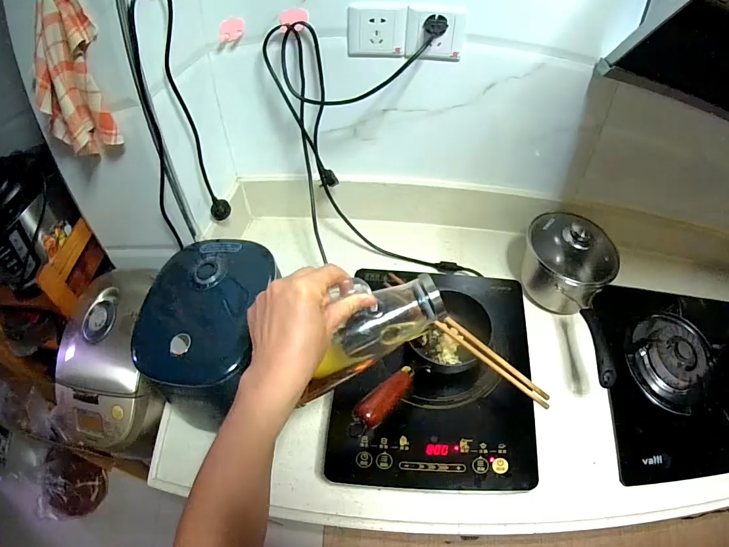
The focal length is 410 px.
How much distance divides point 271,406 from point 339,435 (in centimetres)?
21.2

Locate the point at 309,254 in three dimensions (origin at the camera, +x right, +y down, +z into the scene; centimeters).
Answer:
(-10.3, -3.6, 75.1)

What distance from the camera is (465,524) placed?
17.44 inches

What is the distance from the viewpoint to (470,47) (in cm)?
54.1

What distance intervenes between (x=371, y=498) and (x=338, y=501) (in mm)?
45

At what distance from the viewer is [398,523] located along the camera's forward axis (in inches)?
17.85

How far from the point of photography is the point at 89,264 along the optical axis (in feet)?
2.29

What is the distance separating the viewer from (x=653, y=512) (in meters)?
0.41

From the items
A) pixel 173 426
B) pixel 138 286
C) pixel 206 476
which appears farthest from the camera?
pixel 138 286

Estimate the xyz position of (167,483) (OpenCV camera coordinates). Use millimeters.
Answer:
(-317, 298, 503)

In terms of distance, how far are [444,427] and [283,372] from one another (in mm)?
266

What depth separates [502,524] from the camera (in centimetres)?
43.3

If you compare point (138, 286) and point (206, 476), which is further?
point (138, 286)

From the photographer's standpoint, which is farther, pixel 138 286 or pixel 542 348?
pixel 138 286

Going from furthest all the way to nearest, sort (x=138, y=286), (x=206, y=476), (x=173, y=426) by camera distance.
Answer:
(x=138, y=286) → (x=173, y=426) → (x=206, y=476)

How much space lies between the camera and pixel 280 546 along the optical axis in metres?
1.02

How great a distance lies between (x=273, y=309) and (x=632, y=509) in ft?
1.83

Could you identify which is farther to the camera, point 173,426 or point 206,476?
point 173,426

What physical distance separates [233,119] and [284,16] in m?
0.22

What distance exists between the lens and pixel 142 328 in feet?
1.53

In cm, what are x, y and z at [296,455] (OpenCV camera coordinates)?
(-10.7, 25.4, 53.3)

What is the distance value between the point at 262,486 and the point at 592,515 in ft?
1.49

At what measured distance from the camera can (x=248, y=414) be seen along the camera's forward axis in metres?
0.32
